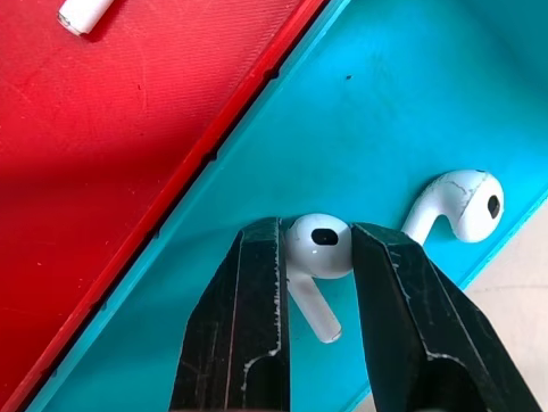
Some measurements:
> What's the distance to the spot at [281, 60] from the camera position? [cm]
About 8.6 centimeters
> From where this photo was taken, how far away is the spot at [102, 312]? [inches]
About 3.3 inches
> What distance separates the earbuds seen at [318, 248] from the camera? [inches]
About 3.9 inches
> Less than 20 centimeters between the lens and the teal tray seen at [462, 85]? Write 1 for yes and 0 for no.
1
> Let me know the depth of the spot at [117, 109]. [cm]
About 10.4 centimeters
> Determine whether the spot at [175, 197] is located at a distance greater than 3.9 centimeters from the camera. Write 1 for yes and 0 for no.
1
